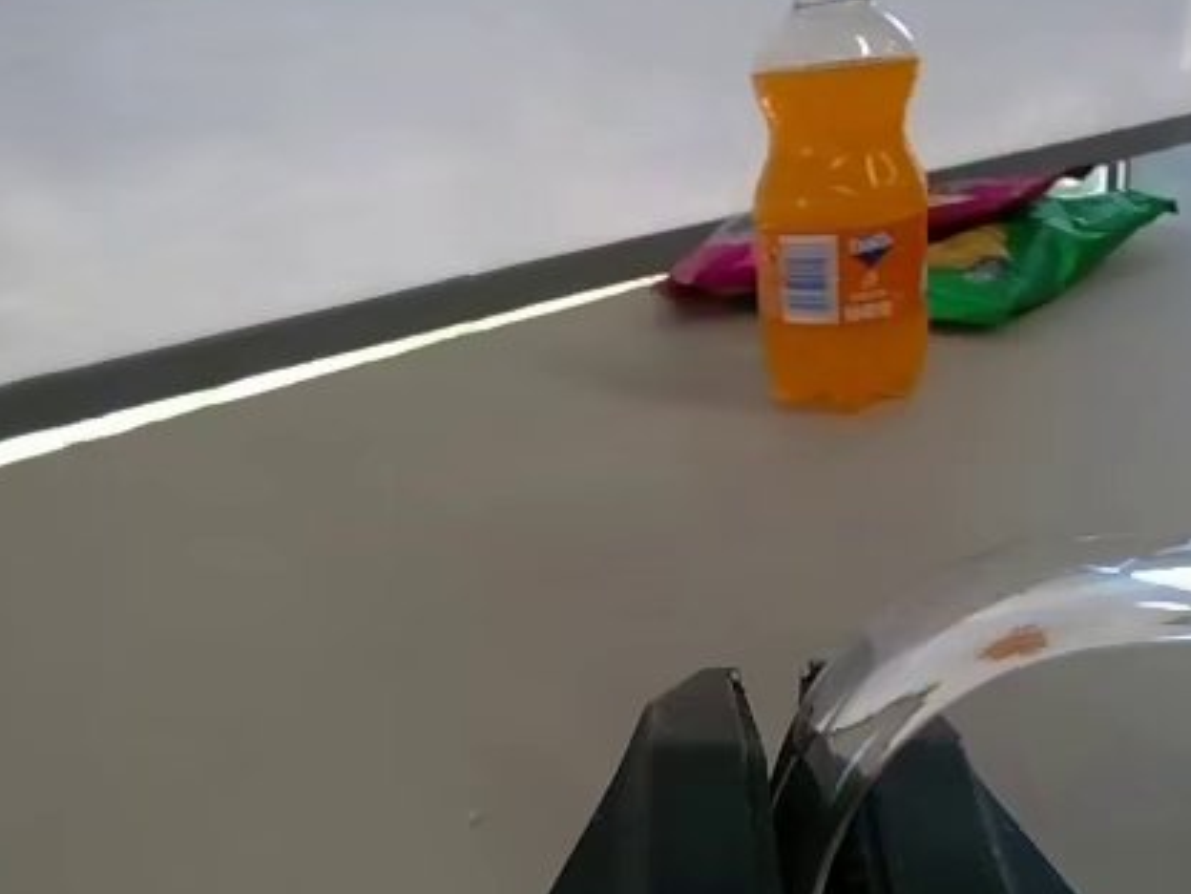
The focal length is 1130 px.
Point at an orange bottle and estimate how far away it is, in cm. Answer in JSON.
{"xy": [840, 199], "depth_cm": 39.6}
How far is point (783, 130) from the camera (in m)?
0.400
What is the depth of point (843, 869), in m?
0.073
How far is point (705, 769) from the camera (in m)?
0.075
